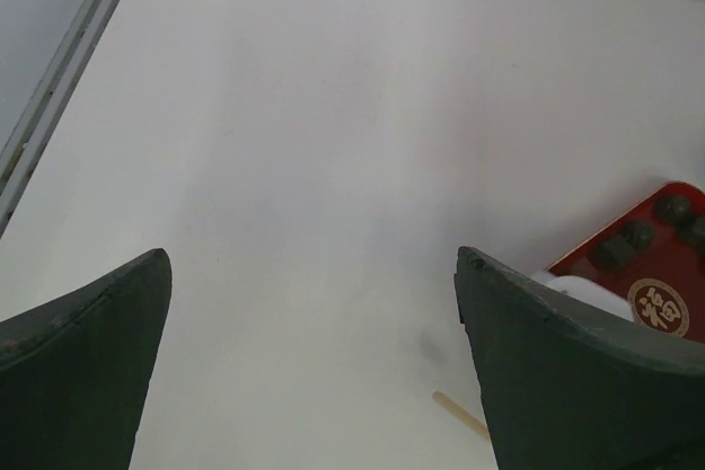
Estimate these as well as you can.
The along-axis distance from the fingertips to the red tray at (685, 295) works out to 126 mm.
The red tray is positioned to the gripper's right.
